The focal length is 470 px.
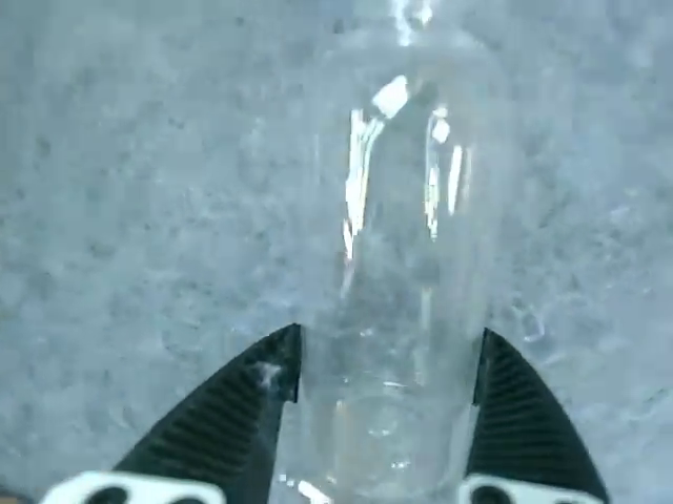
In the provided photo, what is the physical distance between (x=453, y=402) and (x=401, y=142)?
0.07 meters

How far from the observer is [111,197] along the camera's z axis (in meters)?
0.12

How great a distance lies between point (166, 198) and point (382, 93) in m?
0.06

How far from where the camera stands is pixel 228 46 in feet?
0.36

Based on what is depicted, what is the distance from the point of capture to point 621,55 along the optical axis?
104 millimetres

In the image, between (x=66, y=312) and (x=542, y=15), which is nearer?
(x=542, y=15)

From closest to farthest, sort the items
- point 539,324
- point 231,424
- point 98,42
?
1. point 231,424
2. point 98,42
3. point 539,324

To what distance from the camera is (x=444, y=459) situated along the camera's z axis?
0.457 feet

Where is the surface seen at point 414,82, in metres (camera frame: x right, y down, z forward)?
(0.015, -0.039, 0.109)

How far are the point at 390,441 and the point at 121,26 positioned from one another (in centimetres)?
12.8

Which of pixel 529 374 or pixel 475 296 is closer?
pixel 529 374

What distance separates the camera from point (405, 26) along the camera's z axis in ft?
0.34

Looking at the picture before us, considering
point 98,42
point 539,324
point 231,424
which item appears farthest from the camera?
point 539,324

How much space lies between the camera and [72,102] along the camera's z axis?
116 mm

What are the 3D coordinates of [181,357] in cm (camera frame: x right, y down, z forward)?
(-5.0, 3.1, 14.1)

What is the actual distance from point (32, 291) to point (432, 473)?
12.8 cm

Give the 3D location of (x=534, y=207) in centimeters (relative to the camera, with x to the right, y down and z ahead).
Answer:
(4.6, -1.1, 11.8)

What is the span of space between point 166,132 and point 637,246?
0.12m

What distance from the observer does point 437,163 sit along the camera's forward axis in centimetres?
11.6

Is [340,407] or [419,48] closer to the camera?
[419,48]

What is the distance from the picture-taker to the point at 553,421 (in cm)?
9.0

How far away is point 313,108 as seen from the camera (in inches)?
4.43

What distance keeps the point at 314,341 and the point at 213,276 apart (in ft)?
0.11
